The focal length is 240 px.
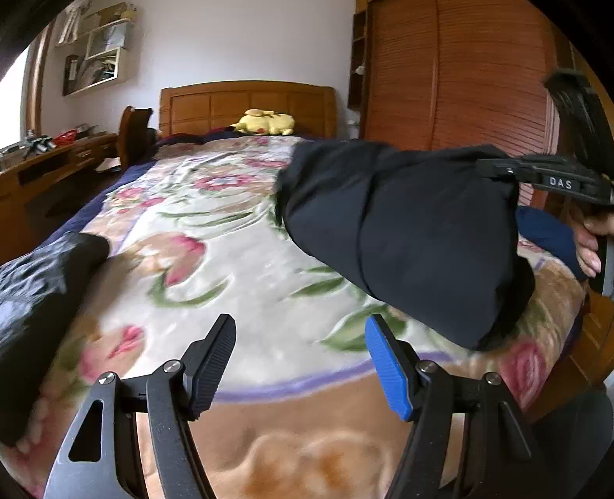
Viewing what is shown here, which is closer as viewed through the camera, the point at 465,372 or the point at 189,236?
the point at 465,372

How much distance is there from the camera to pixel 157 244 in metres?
0.344

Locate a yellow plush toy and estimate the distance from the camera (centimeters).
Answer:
(267, 122), 150.3 centimeters

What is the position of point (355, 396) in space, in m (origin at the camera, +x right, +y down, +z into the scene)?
(0.038, 0.110, 0.156)

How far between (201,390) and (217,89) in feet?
6.513

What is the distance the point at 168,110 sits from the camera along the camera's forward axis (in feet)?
4.517

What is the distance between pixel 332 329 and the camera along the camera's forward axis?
0.226 metres

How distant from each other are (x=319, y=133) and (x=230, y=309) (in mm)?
1916

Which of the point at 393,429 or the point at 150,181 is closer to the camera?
the point at 393,429

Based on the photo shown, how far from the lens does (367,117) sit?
160.8cm

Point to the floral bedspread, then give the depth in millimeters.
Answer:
(235, 246), 355 millimeters

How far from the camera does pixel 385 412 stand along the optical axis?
0.458 feet

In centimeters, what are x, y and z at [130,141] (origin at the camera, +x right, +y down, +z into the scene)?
(-89.8, -56.9, 90.4)

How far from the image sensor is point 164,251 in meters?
0.328

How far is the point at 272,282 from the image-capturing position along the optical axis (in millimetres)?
289

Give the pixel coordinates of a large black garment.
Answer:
(404, 238)

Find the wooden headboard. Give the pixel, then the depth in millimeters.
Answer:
(247,101), 1567 millimeters

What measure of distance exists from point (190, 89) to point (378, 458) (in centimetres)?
207.1

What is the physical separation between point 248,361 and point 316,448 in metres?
0.094

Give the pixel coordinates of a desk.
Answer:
(43,172)

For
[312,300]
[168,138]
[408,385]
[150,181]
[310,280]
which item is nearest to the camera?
[408,385]

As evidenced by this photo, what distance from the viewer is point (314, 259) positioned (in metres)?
0.340

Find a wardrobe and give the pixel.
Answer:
(463, 73)
